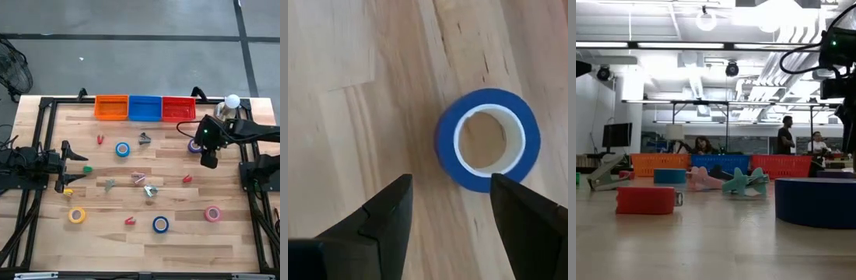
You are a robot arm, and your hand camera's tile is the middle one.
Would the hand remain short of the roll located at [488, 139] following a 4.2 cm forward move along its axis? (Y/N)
Y
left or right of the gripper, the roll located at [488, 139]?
right
